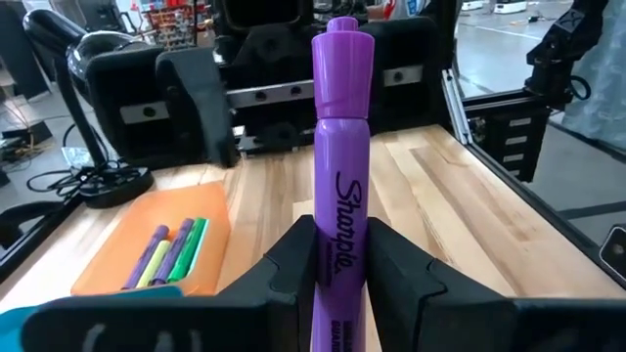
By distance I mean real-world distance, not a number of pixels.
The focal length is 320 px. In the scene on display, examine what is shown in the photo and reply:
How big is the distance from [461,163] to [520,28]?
182.08 inches

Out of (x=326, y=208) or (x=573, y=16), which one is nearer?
(x=326, y=208)

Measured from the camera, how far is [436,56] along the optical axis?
7.08 inches

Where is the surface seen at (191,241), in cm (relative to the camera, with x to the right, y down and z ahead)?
(-17.0, 8.5, 43.4)

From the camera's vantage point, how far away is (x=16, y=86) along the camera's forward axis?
14.465ft

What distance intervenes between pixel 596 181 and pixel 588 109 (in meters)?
0.684

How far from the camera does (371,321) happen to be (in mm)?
308

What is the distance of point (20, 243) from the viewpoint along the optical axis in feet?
1.590

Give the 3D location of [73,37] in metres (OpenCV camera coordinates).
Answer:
(-0.355, -0.208, 0.461)

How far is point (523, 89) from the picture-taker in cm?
70.3

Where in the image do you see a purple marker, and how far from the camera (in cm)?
(341,196), 8.8 cm

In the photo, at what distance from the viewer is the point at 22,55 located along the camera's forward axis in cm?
453.6

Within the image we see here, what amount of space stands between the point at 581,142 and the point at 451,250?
8.329ft

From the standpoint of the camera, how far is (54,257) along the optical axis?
468 millimetres

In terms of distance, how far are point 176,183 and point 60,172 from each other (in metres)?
0.217

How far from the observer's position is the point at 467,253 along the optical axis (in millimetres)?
361

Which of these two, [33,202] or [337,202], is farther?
[33,202]

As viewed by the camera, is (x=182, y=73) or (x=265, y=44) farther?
(x=265, y=44)
